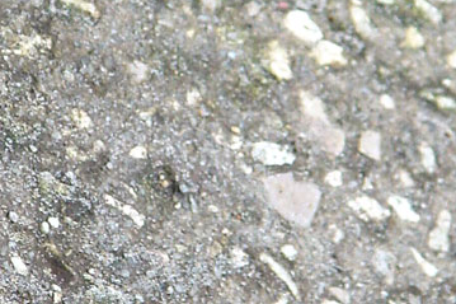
3D distance between point (226, 54) and the white pebble at pixel (292, 197): 4.1 cm
the white pebble at pixel (292, 197) range from camera: 40.3 cm
point (276, 51) depth (from camera): 42.5 cm
point (220, 171) distance from point (73, 19): 5.3 cm
sensor-to-point (73, 19) distance: 40.7 cm
point (220, 171) range from camera: 40.1 cm
point (226, 54) distance from viewpoint: 41.9 cm
